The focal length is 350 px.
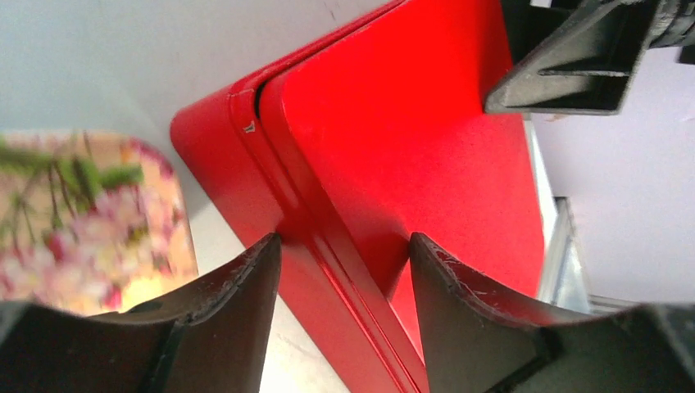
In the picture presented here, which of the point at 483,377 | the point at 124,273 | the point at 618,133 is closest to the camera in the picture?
the point at 483,377

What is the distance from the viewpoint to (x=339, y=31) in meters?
0.133

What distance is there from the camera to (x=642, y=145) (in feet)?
1.648

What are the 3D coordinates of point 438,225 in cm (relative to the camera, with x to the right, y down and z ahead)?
(4.1, 1.3, 16.6)

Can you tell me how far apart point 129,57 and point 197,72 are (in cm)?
2.8

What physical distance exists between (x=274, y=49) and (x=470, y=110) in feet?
0.371

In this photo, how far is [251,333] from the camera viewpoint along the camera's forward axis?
0.102 meters

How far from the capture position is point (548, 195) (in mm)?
551

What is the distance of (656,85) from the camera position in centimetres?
44.6

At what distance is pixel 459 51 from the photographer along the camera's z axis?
0.190 metres

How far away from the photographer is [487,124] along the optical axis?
8.47 inches

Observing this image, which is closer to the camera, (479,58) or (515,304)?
(515,304)

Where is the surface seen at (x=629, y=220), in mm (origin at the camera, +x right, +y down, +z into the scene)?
(475, 39, 592)

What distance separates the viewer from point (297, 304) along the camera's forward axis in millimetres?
181

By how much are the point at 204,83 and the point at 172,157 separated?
0.039 meters

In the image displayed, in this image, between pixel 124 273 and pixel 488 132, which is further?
pixel 488 132

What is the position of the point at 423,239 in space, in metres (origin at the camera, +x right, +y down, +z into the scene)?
(0.027, 0.016, 0.131)

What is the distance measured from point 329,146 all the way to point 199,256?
86 mm

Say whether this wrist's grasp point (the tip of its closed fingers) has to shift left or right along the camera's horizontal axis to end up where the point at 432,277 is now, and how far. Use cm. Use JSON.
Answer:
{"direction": "right", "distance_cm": 2.8}

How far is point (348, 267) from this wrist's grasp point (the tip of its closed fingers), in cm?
2.0

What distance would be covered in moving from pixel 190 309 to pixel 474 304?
0.196 ft

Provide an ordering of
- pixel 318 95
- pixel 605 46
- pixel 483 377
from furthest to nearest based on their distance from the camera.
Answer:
pixel 605 46 > pixel 318 95 > pixel 483 377

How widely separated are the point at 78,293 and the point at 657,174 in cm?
68.4

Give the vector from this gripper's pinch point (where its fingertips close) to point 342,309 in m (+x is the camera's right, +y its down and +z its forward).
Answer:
(-0.001, 0.030, 0.001)

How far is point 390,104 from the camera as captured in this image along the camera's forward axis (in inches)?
5.59

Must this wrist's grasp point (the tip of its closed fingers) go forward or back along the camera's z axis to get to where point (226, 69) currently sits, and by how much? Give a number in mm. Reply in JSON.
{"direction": "forward", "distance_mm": 22}

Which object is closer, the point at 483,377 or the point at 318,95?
the point at 483,377
